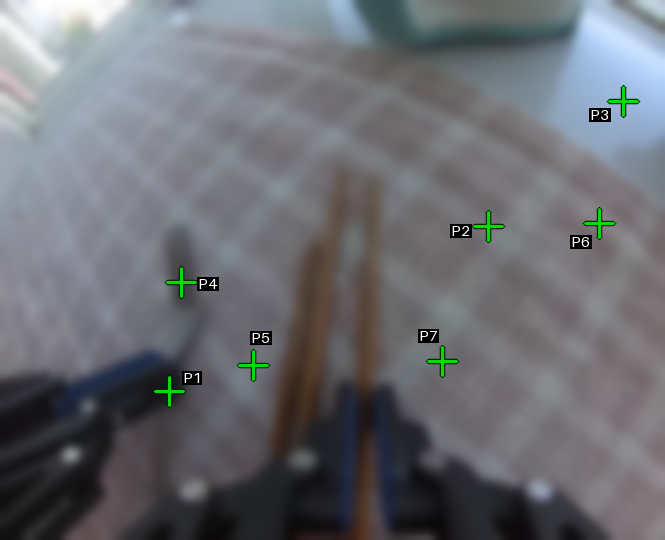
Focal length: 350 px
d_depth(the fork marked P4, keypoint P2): 3.1 centimetres
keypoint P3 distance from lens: 13.3 centimetres
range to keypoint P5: 14.0 centimetres
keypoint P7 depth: 12.0 centimetres
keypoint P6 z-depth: 11.6 centimetres
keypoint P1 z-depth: 13.5 centimetres
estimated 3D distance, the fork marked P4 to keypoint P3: 26.9 centimetres
